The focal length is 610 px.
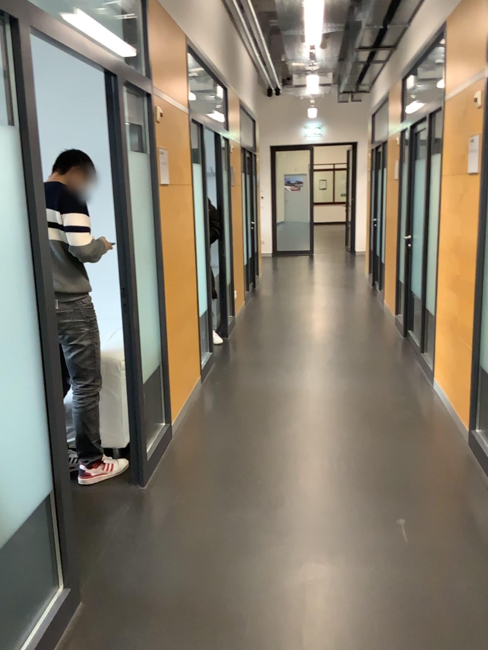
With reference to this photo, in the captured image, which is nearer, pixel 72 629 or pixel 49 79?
pixel 72 629

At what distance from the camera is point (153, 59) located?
3.56 m

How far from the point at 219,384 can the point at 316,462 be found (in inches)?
61.7

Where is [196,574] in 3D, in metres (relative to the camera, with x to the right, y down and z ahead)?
(-0.19, 1.01, 2.51)

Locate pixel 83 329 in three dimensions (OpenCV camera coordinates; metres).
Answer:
(-0.82, 0.02, 3.11)

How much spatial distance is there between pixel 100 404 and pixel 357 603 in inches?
67.3

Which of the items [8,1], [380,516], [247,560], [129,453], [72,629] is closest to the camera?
[8,1]

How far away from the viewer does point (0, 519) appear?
1.76m

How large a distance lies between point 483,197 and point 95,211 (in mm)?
2117

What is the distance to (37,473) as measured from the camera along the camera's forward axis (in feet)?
6.72

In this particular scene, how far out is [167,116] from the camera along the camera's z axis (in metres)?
3.70

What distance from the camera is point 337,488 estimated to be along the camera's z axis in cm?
319

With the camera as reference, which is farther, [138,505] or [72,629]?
[138,505]

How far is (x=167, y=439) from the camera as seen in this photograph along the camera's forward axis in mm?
3831

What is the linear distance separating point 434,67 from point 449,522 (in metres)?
3.46

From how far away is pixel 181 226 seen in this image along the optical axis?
392 centimetres

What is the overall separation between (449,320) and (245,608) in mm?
2246

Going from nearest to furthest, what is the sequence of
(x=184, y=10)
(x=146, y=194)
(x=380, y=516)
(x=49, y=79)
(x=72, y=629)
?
(x=72, y=629)
(x=380, y=516)
(x=146, y=194)
(x=49, y=79)
(x=184, y=10)

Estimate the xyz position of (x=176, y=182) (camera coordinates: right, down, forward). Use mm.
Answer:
(-431, -899, 3837)

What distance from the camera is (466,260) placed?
3.57 meters

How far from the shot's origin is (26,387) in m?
1.96

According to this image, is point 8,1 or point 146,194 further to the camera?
point 146,194

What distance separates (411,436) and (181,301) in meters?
1.68
